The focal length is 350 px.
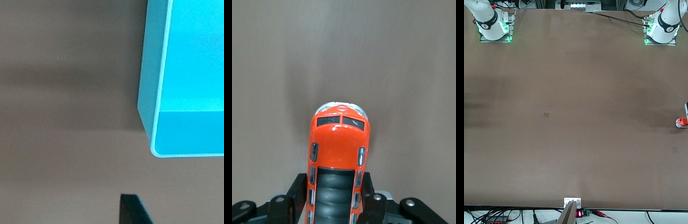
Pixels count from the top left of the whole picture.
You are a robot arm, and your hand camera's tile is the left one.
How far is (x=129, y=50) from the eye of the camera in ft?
1.573

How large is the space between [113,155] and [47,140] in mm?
103

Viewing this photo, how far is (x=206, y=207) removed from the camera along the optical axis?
625 mm

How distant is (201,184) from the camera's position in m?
0.603

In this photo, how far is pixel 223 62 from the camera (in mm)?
512

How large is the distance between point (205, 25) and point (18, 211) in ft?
1.297

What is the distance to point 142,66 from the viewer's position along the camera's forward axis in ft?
1.583

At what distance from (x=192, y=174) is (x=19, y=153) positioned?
0.271 m

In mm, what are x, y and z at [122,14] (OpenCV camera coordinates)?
(14, -127, 456)

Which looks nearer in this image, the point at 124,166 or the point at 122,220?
the point at 122,220

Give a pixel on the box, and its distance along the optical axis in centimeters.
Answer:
(154,37), 41.8 centimeters

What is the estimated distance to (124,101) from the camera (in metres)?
0.512

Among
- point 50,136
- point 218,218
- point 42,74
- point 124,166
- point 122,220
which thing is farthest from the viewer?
point 218,218

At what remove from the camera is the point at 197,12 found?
474mm

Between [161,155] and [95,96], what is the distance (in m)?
0.123

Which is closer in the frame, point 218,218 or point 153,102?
point 153,102

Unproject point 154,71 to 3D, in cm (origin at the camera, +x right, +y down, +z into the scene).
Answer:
(4.8, -4.8, 42.3)

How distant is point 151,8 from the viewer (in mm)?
433
